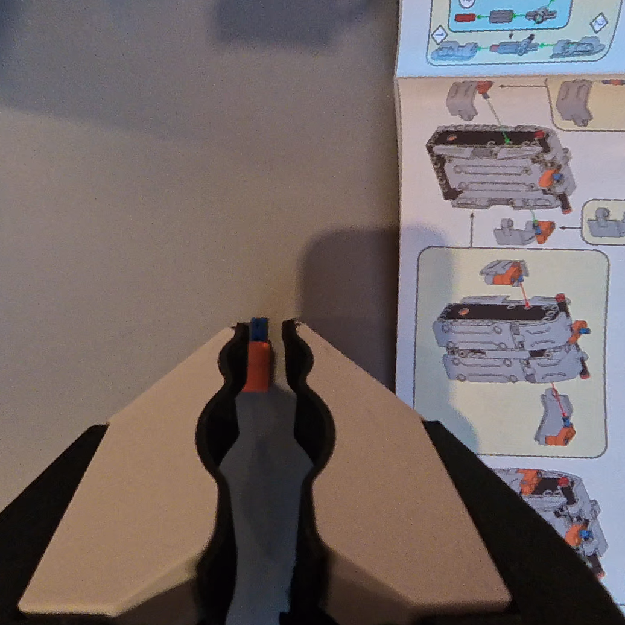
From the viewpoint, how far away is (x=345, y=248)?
16.9 cm

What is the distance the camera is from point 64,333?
0.516 feet

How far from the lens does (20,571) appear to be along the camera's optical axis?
6.1 cm

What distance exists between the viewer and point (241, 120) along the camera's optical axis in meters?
0.177

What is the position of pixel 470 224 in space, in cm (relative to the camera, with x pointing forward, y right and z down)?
(16.4, 4.9, -2.7)

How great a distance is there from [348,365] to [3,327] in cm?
12.1

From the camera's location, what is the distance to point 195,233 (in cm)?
16.7

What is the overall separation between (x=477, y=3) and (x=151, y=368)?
0.157 metres

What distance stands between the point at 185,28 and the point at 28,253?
97 mm

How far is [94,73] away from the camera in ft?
0.585

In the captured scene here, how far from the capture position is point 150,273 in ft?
0.536

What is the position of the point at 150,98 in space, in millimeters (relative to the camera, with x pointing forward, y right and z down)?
(177, -58, -74)

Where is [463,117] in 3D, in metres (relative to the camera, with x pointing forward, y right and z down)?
(0.171, 0.047, -0.061)

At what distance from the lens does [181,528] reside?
6.9 cm

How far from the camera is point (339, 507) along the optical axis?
0.247 ft

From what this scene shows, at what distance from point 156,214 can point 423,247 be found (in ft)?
0.295
